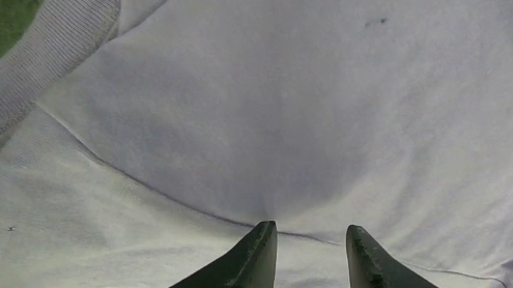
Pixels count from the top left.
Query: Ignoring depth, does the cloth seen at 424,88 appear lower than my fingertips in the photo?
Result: No
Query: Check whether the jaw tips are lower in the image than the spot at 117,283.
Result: No
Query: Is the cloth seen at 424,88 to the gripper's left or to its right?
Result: Right
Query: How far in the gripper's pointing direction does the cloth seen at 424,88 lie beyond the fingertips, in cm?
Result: 5.5 cm
